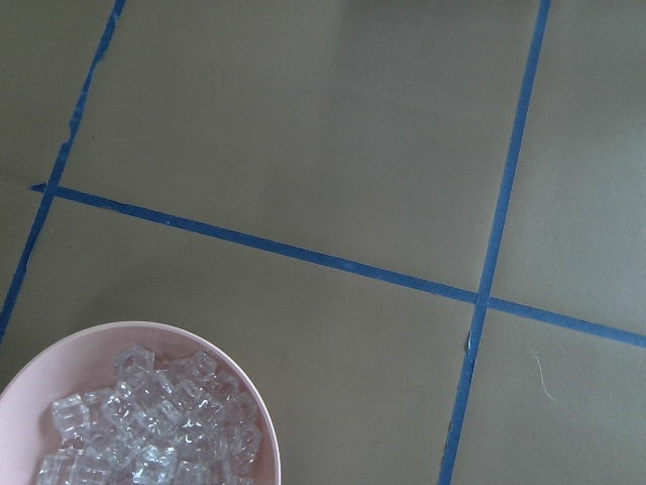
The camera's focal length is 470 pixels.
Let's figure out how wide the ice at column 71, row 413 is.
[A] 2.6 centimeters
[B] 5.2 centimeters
[A]
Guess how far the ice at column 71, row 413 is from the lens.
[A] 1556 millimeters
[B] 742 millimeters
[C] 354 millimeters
[C]
